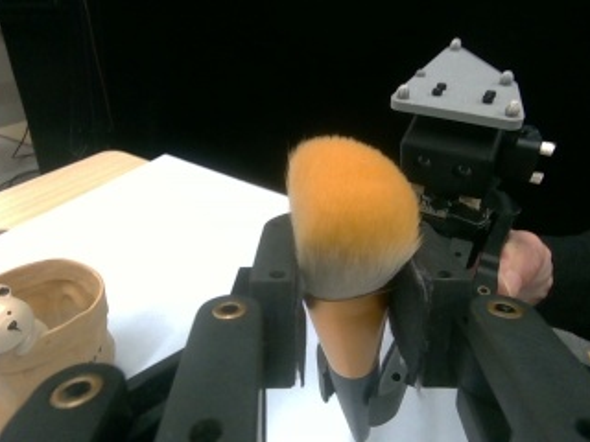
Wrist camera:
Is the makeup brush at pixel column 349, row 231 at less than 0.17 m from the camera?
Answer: Yes
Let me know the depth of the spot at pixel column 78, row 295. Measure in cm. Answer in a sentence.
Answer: The spot at pixel column 78, row 295 is at a depth of 27.4 cm.
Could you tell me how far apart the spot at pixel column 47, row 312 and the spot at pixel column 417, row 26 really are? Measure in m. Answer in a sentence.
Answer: Measured point to point, the spot at pixel column 47, row 312 and the spot at pixel column 417, row 26 are 0.761 m apart.
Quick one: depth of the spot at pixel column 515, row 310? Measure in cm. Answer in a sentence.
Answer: In camera coordinates, the spot at pixel column 515, row 310 has a depth of 7.0 cm.
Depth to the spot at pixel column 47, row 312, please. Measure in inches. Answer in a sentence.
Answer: The spot at pixel column 47, row 312 has a depth from the camera of 11.0 in.
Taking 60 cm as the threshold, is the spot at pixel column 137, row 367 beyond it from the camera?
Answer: No
